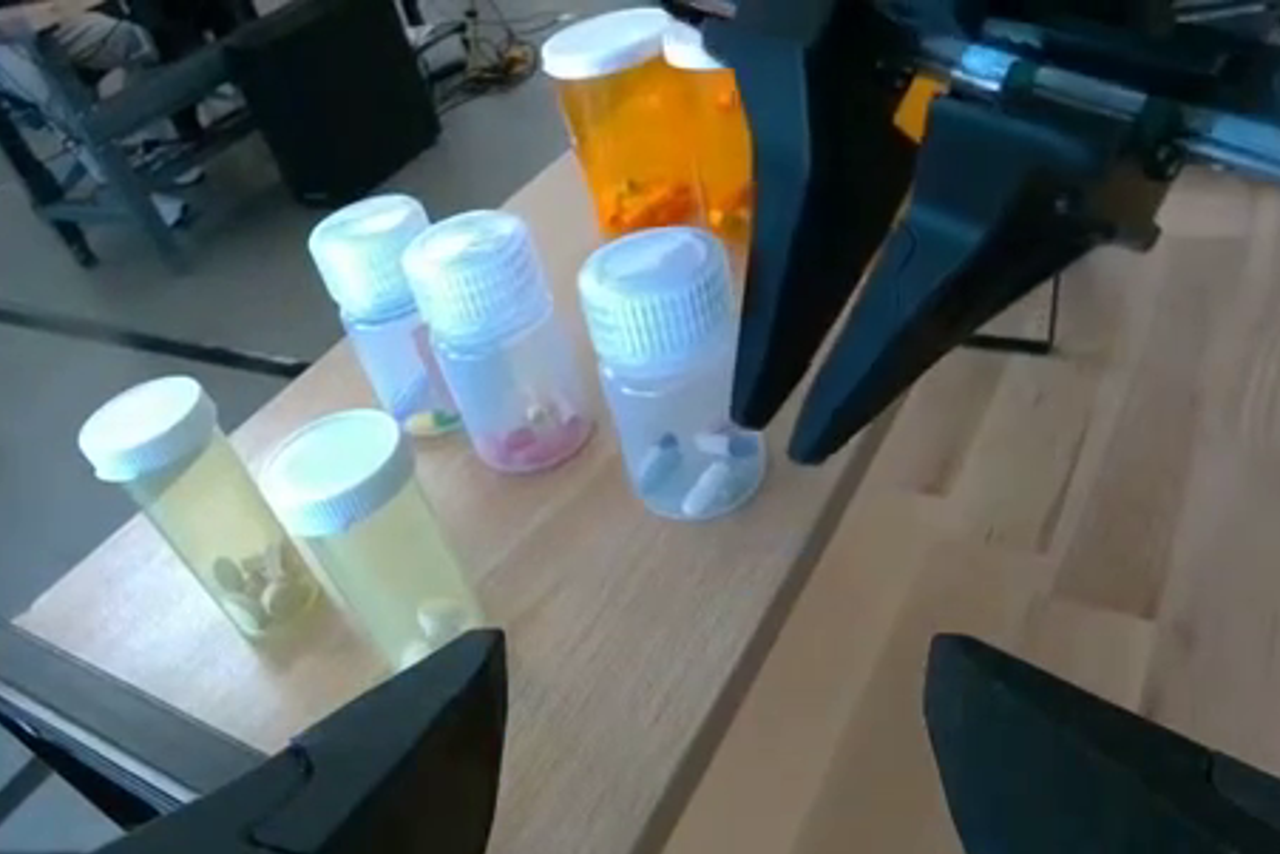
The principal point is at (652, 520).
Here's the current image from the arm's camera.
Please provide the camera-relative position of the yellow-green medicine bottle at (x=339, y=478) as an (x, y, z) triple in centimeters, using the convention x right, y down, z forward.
(-5.4, -0.7, 15.9)
